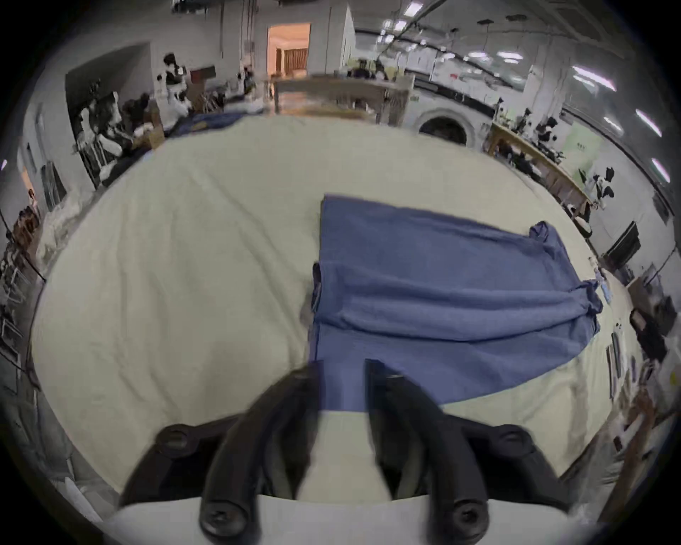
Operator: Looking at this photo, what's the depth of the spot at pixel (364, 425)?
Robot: 13.6 centimeters
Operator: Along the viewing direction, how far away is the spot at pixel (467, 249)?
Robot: 26.6 centimeters
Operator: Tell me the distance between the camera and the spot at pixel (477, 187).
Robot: 41.7 centimeters
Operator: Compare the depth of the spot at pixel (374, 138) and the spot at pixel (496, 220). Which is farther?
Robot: The spot at pixel (374, 138)
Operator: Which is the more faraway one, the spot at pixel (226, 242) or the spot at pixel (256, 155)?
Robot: The spot at pixel (256, 155)
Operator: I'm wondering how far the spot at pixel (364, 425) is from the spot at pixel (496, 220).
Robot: 43.8 centimeters
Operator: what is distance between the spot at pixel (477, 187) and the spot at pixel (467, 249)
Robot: 28.9 centimeters
